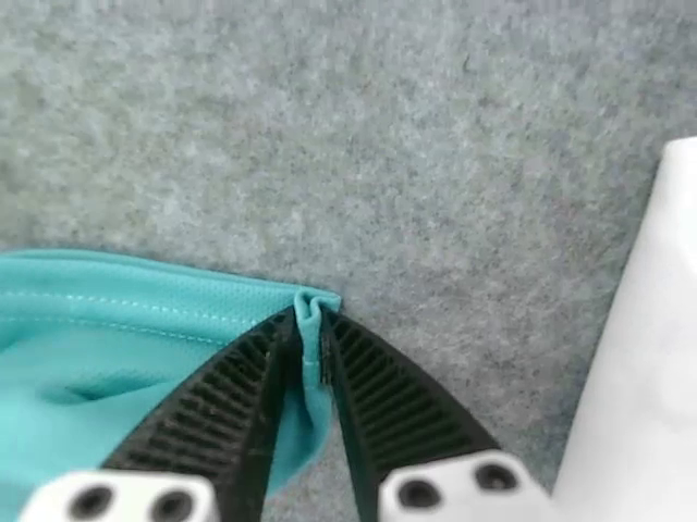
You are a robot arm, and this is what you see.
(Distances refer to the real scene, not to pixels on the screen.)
The spot at pixel 273,312 and the spot at pixel 522,188 sit about 6.7 centimetres from each other.
The z-distance from the camera to the spot at pixel 522,188 is 11.9 centimetres.
The depth of the spot at pixel 56,394 is 11.7 centimetres.
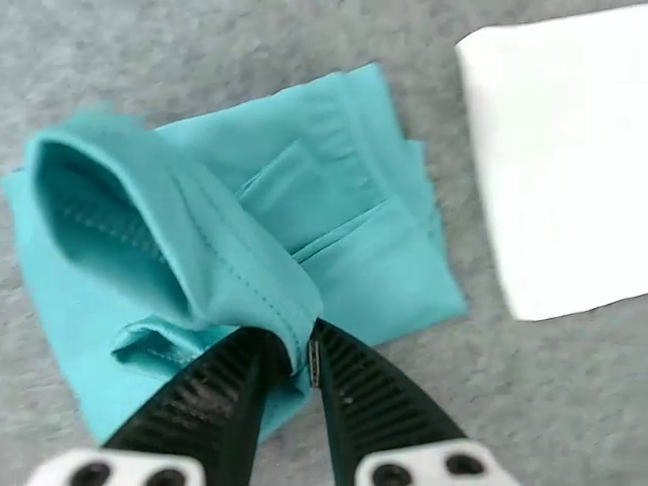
The spot at pixel 428,136 and the spot at pixel 295,93 sit about 7.2 centimetres from each other.
The z-distance from the camera to the spot at pixel 295,93 is 20.8 centimetres.
The depth of the spot at pixel 428,136 is 23.2 centimetres.
